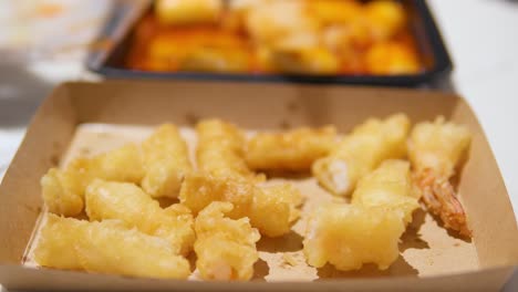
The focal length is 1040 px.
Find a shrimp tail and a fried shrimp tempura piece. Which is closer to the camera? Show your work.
Shrimp tail: pixel (443, 201), depth: about 46.6 cm
Fried shrimp tempura piece: pixel (106, 249), depth: about 41.2 cm
Depths: 41.2 < 46.6
Answer: fried shrimp tempura piece
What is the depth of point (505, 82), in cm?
59.9
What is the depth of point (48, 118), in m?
0.510
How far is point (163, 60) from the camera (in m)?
0.622
